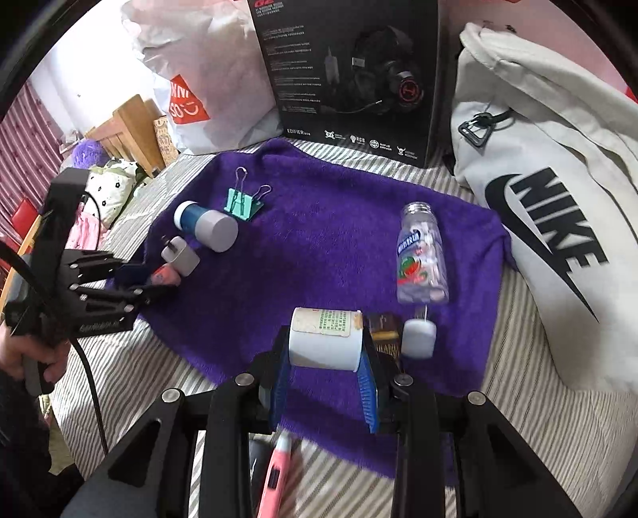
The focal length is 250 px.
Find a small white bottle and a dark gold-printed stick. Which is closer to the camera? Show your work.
Small white bottle: pixel (325, 338), depth ≈ 9.9 cm
Dark gold-printed stick: pixel (384, 328), depth ≈ 16.2 cm
Compare the depths: 9.9 < 16.2
Answer: small white bottle
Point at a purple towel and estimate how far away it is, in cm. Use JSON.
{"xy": [327, 255], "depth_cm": 21.0}
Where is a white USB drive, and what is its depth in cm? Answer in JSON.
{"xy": [418, 336], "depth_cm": 14.6}
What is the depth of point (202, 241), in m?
0.213
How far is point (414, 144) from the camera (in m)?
0.239
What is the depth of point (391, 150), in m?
0.263
